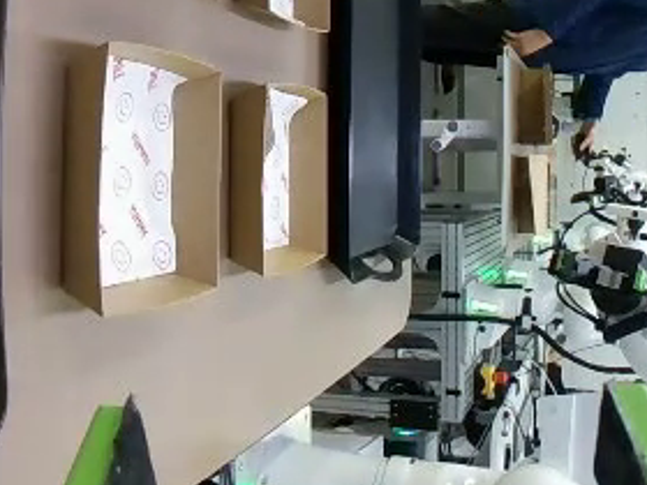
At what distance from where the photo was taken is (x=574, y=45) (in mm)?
2140

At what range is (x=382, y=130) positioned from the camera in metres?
0.982

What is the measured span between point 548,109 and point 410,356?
85.5 centimetres

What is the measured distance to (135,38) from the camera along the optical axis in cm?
49.3

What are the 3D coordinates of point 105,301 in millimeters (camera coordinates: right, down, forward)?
(-122, 35, 458)

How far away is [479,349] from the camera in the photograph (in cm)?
256.7

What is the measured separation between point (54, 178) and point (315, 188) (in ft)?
1.173

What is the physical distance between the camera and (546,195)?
2.439 metres

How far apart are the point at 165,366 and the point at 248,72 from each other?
23.8 centimetres

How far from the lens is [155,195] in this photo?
526mm

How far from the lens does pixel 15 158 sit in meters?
0.398

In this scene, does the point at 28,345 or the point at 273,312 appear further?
the point at 273,312

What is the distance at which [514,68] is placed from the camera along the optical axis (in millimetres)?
2323

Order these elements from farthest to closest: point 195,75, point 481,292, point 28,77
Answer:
point 481,292 > point 195,75 > point 28,77

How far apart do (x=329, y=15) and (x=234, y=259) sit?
0.302 m

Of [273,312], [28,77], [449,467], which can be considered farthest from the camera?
[449,467]

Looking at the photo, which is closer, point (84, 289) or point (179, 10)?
point (84, 289)

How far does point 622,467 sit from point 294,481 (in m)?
0.934

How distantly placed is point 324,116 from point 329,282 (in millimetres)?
176

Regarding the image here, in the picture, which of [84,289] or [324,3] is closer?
[84,289]

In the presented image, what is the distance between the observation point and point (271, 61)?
68.1cm

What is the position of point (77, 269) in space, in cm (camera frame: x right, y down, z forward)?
(-13.2, 1.6, 43.6)

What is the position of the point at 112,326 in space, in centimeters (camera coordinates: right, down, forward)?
(-12.6, 5.2, 48.6)
